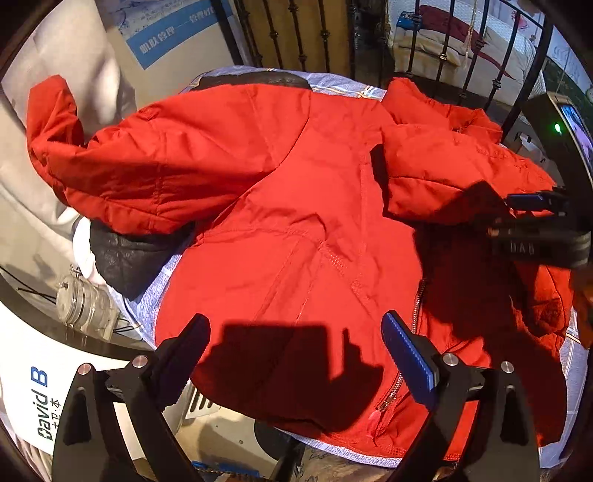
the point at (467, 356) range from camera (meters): 0.171
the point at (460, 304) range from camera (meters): 0.197
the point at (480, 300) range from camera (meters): 0.188
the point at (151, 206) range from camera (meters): 0.203
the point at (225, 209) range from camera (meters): 0.255
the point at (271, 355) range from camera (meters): 0.196
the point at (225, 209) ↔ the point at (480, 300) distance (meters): 0.317
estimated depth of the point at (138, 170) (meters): 0.164
